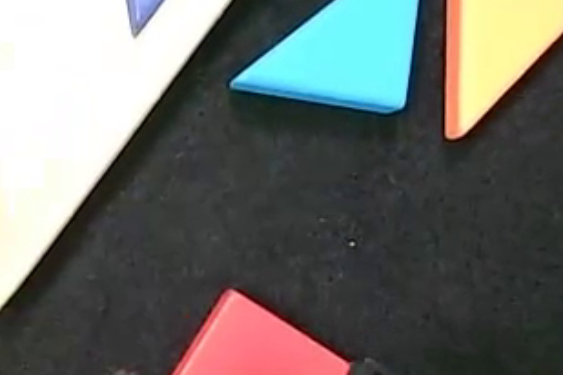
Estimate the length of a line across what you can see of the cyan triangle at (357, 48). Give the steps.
Real size ≈ 2.5 cm
Endpoints: (324, 6), (403, 106)
Size in pixels = sqrt((403 - 324)^2 + (106 - 6)^2) = 127 px
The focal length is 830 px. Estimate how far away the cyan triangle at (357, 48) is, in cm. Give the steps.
Distance = focal length * real size / size in pixels = 830 * 2.5 / 127 = 16.3 cm
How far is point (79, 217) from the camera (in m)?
0.164
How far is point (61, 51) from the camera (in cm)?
16.1
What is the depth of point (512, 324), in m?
0.176
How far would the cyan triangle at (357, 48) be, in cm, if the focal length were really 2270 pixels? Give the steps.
Distance = focal length * real size / size in pixels = 2270 * 2.5 / 127 = 44.7 cm
